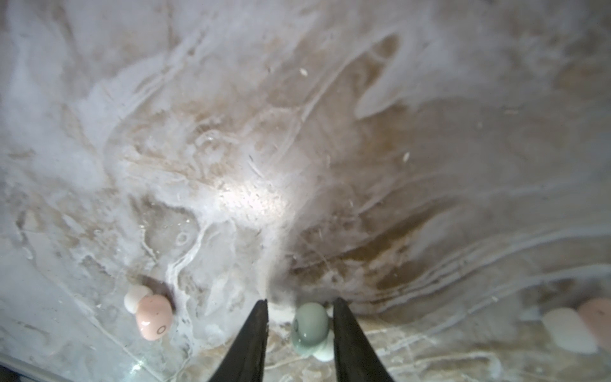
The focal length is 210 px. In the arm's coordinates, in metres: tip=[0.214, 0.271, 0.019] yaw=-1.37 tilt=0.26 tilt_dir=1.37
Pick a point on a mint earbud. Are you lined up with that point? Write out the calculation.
Mint earbud: pixel (310, 325)
Going straight down, the gripper lands at: (300, 305)
Gap right in the image ≈ 0.005 m
Gap up in the image ≈ -0.006 m
Image right, in the arm's axes = (cos(yaw), sin(yaw)) = (cos(-1.37), sin(-1.37)) = (0.199, -0.980)
Image up, in the arm's axes = (-sin(yaw), cos(yaw)) = (0.980, 0.199)
Move = gap right × image right + gap up × image up = 0.005 × (0.199, -0.980) + (-0.006) × (0.980, 0.199) = (-0.005, -0.006) m
Target = tip + move = (0.214, 0.271) + (-0.005, -0.006) = (0.209, 0.265) m
Distance to move = √((-0.005)² + (-0.006)²) = 0.008 m
Lined up (within 0.02 m)? 0.008 < 0.02, so yes
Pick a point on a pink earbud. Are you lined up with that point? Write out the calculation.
Pink earbud: pixel (152, 316)
Going straight down, the gripper lands at: (300, 305)
Gap right in the image ≈ -0.073 m
Gap up in the image ≈ -0.014 m
Image right, in the arm's axes = (cos(yaw), sin(yaw)) = (cos(-1.37), sin(-1.37)) = (0.199, -0.980)
Image up, in the arm's axes = (-sin(yaw), cos(yaw)) = (0.980, 0.199)
Move = gap right × image right + gap up × image up = -0.073 × (0.199, -0.980) + (-0.014) × (0.980, 0.199) = (-0.028, 0.069) m
Target = tip + move = (0.214, 0.271) + (-0.028, 0.069) = (0.186, 0.340) m
Distance to move = √((-0.028)² + 0.069²) = 0.074 m
Lined up (within 0.02 m)? 0.074 ≥ 0.02, so no
